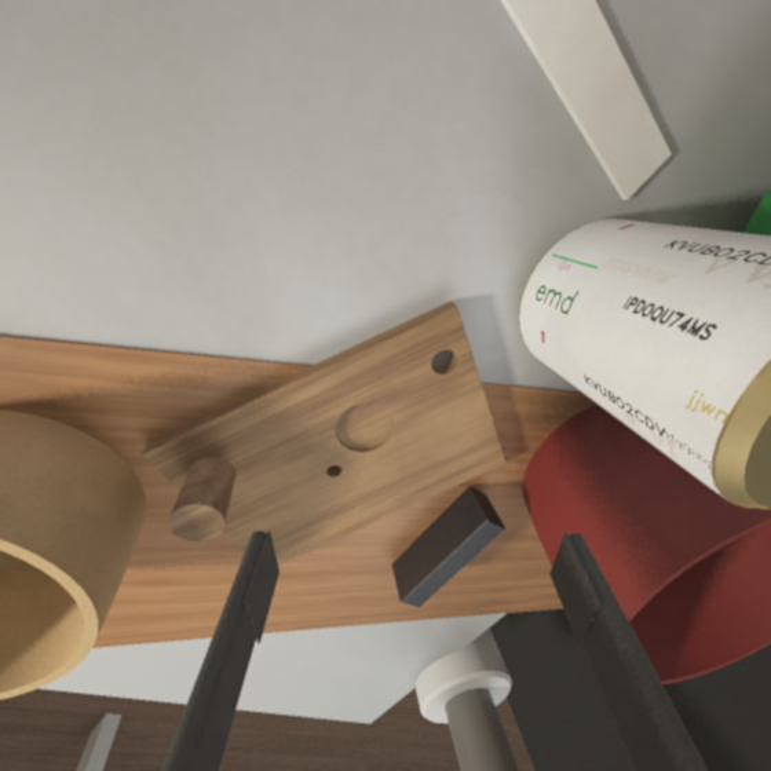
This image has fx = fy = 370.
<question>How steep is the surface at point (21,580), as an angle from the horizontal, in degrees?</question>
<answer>86°</answer>
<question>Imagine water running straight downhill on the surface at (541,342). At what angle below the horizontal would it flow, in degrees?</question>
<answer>90°</answer>
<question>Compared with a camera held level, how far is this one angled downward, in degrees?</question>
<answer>59°</answer>
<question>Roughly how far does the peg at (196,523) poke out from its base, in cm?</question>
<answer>3.1 centimetres</answer>
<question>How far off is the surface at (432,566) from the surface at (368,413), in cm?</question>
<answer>11.1 centimetres</answer>
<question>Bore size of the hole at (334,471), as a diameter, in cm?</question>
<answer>0.8 centimetres</answer>
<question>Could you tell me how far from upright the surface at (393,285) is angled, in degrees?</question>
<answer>90°</answer>
